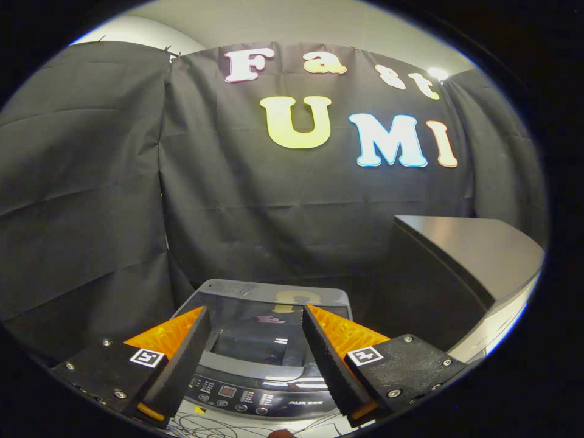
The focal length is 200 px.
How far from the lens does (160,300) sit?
0.601 metres

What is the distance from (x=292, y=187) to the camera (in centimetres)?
81.0

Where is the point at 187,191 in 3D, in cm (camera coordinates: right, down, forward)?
(-41.1, -12.9, 71.2)

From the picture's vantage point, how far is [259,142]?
0.771m

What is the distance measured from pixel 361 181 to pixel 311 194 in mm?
232

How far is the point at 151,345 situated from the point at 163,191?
771mm

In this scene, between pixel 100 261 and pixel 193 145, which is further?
pixel 193 145

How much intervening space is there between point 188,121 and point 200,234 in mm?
562

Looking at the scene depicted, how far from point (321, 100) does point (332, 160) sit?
0.344 metres

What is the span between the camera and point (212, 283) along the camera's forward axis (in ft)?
1.397

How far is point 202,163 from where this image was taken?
0.717 metres

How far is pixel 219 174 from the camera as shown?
751mm

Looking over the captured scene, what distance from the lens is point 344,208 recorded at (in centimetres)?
83.0

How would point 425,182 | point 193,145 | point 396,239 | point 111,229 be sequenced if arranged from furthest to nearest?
1. point 425,182
2. point 193,145
3. point 111,229
4. point 396,239

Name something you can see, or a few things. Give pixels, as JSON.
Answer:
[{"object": "small grey top-loading washing machine", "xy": [264, 337]}]

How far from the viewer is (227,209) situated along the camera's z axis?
779mm

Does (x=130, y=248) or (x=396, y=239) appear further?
(x=130, y=248)

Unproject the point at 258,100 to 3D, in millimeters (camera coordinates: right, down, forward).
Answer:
(-125, -618, 739)
